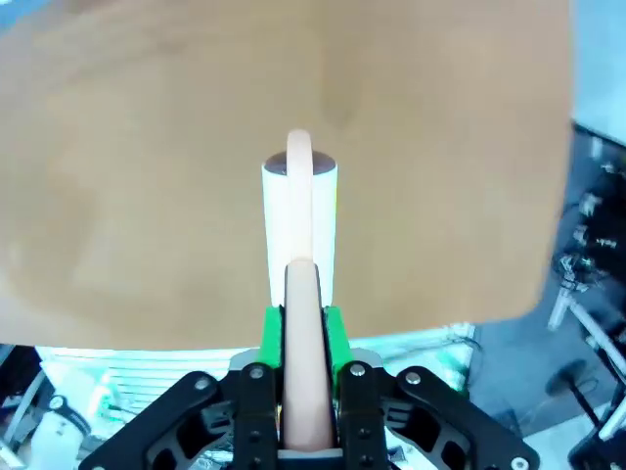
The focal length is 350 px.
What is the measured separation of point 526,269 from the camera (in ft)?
1.687

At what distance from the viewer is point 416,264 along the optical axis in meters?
0.497

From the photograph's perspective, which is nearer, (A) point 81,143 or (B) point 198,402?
(B) point 198,402

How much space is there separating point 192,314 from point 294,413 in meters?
0.470

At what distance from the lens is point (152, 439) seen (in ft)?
0.268

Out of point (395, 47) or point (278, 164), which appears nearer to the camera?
point (278, 164)

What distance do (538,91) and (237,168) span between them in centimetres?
42.1

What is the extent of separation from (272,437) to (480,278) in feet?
1.660

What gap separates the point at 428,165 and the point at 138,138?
37.8 centimetres

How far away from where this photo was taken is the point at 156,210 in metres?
0.452

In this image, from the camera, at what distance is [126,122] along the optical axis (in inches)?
15.65

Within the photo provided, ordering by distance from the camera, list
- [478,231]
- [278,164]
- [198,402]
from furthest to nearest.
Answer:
[478,231]
[278,164]
[198,402]

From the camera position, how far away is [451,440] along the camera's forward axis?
0.290ft

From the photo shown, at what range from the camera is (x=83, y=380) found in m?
0.679

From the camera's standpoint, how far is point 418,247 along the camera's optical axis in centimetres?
48.4

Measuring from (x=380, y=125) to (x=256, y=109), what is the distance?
0.151m

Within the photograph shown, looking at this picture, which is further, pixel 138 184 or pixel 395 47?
pixel 138 184

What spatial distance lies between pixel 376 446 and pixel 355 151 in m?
0.381

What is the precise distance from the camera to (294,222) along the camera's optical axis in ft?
0.572

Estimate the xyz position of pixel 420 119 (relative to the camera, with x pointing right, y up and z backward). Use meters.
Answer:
(0.132, 0.149, -0.406)

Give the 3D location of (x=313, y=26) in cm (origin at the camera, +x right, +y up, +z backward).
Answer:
(0.0, 24.5, -35.5)

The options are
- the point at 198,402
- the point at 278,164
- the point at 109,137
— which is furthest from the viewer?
the point at 109,137

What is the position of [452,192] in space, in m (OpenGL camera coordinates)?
(0.187, 0.066, -0.449)
